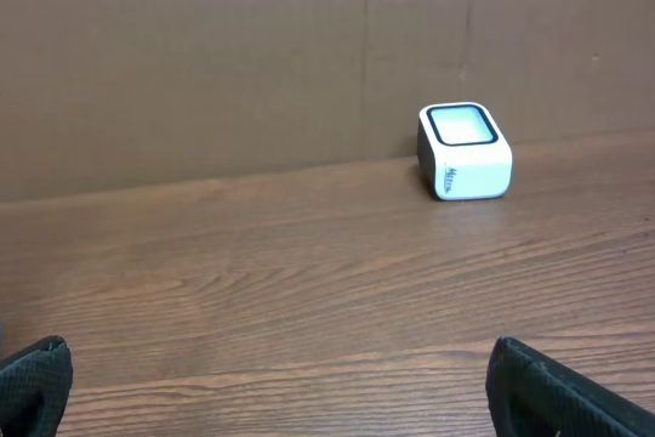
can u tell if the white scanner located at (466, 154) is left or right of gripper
Right

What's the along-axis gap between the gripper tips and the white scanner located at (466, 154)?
37.5 centimetres

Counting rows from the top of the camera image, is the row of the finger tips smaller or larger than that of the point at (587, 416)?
Smaller

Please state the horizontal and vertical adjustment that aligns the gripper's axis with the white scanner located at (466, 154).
22.5 centimetres right, then 6.1 centimetres down

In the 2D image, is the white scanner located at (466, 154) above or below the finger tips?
Above

